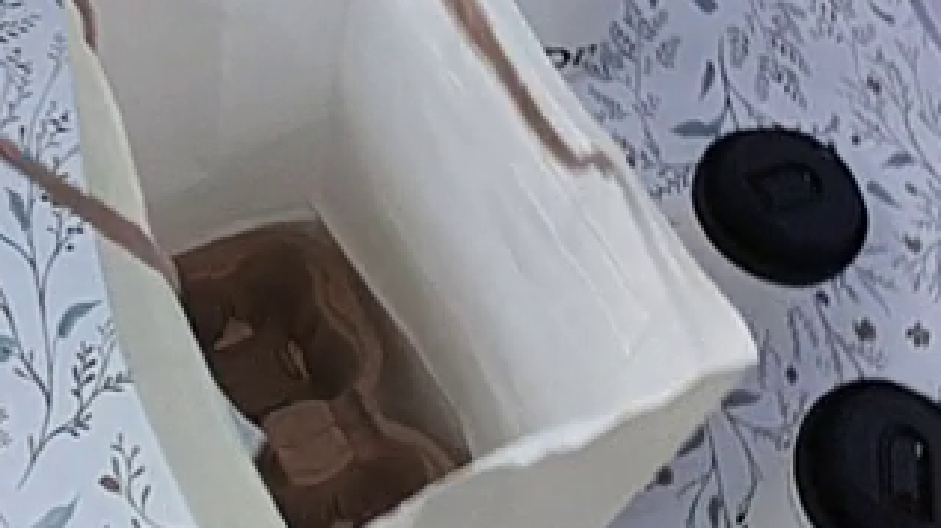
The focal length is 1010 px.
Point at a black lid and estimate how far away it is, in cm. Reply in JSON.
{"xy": [776, 203], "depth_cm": 46.0}
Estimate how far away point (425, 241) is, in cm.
37.5
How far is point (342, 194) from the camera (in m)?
0.43
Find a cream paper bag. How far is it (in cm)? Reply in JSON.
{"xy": [295, 69], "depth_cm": 37.7}
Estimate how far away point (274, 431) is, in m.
0.41
